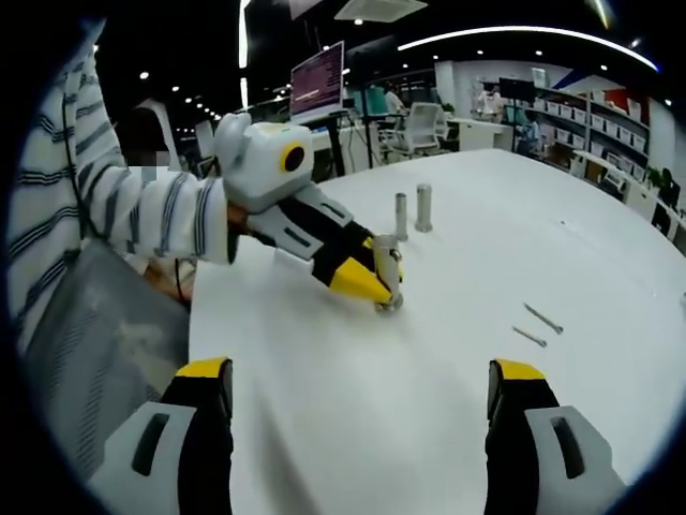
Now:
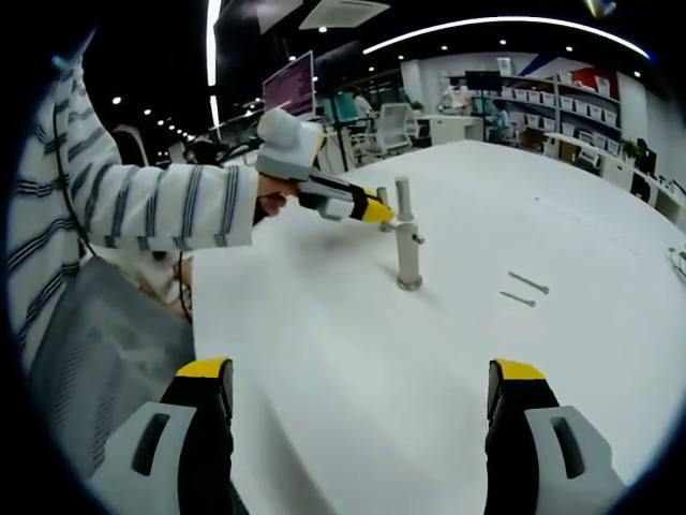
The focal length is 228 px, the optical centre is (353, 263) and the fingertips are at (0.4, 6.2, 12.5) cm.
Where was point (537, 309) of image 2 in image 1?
[548, 350]
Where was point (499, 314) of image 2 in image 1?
[509, 347]
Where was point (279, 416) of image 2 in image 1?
[275, 413]
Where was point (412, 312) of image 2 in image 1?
[416, 332]
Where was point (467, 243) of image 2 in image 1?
[485, 264]
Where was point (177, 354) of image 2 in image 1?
[174, 339]
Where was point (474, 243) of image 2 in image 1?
[491, 265]
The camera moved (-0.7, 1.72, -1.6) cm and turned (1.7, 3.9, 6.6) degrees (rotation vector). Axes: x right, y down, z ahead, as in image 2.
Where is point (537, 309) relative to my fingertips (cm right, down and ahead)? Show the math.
Same point in image 1: (548, 350)
Lens distortion: too large to triangulate
Depth ≈ 16.2 cm
Right of the camera ≈ 17.7 cm
Down from the camera ≈ 4.5 cm
Offset = (right, down, depth) - fingertips = (17.7, 4.5, 16.2) - (0.4, 6.2, 12.5) = (17.3, -1.7, 3.7) cm
Would the fingertips close on that exact spot? no
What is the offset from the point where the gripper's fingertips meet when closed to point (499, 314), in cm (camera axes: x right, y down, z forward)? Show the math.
Same point in image 1: (509, 347)
Lens distortion: too large to triangulate
Depth ≈ 17.3 cm
Right of the camera ≈ 13.4 cm
Down from the camera ≈ 4.7 cm
Offset = (right, down, depth) - fingertips = (13.4, 4.7, 17.3) - (0.4, 6.2, 12.5) = (13.0, -1.5, 4.8) cm
Would the fingertips close on that exact spot? no
